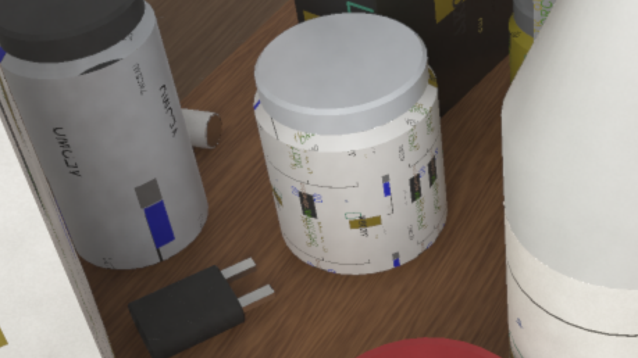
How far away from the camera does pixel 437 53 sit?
582mm

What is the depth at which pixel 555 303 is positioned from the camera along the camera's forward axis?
12.62 inches

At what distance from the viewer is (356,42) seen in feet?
1.63

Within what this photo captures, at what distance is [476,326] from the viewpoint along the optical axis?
492 millimetres

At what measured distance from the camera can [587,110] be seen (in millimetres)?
276

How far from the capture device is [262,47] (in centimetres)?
69.3

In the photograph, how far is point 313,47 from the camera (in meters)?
0.50

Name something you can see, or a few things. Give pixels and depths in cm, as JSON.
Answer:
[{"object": "jar", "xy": [352, 142], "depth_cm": 46.8}, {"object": "plug", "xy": [195, 310], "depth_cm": 50.5}]
